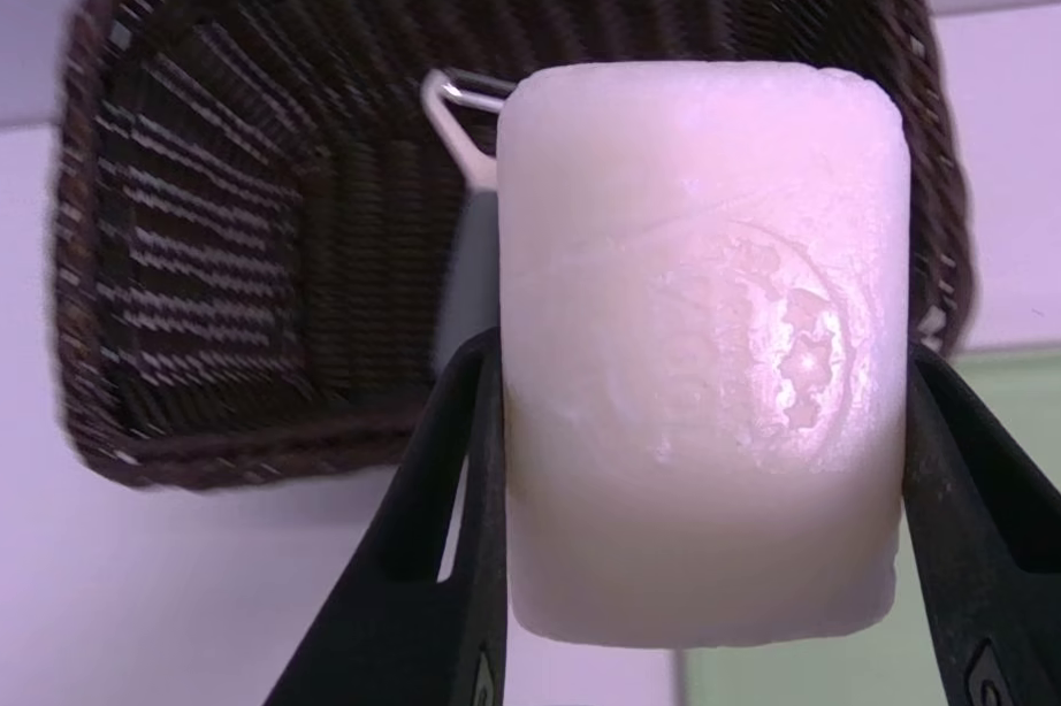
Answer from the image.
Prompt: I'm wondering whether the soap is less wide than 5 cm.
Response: No.

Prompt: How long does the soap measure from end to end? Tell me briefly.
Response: Around 8.9 cm, longest side.

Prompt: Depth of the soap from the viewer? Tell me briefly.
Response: Around 10.8 cm.

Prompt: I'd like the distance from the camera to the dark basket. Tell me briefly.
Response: 33.1 cm or so.

